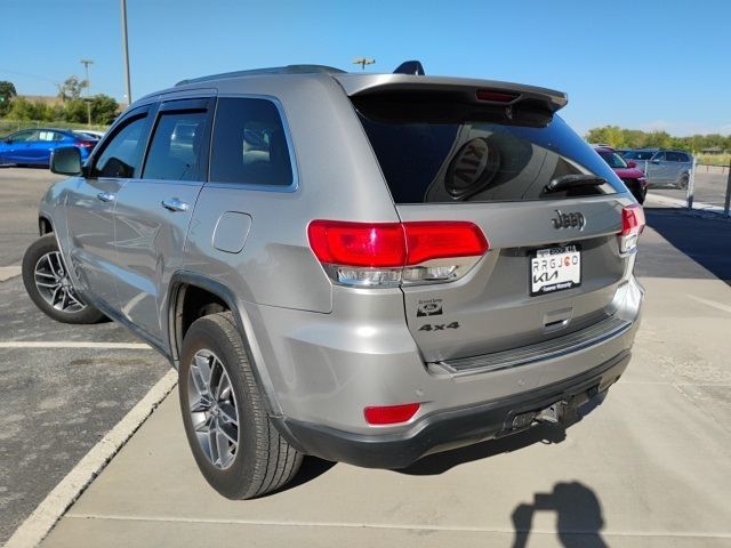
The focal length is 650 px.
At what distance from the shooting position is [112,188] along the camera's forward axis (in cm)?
391

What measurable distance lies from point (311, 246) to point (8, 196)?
15155 millimetres

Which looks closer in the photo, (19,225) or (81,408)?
(81,408)

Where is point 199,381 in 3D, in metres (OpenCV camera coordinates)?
(-0.78, 0.51, 3.06)

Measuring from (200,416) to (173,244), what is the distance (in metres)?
0.83

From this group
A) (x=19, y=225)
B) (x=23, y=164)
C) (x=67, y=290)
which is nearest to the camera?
(x=67, y=290)

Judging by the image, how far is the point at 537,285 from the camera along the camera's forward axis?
101 inches

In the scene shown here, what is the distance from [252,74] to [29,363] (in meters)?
2.85

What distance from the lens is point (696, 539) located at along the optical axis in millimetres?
2742

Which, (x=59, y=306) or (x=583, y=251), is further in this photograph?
(x=59, y=306)

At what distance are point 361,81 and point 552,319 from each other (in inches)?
48.0

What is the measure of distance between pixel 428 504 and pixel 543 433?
101cm

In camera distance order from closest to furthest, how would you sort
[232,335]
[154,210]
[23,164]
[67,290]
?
1. [232,335]
2. [154,210]
3. [67,290]
4. [23,164]

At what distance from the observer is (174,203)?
3113 millimetres

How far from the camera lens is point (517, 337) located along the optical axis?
2555 millimetres

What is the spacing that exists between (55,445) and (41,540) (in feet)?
2.76

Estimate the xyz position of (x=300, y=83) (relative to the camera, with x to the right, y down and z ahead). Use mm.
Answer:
(-260, -765, 2613)

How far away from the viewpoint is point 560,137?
301 centimetres

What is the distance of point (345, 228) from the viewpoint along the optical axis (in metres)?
2.23

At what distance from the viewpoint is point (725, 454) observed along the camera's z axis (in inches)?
136

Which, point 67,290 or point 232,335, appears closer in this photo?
point 232,335

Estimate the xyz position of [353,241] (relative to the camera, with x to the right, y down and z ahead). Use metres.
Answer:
(-0.04, -0.11, 2.21)

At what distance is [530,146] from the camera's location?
2.78 meters
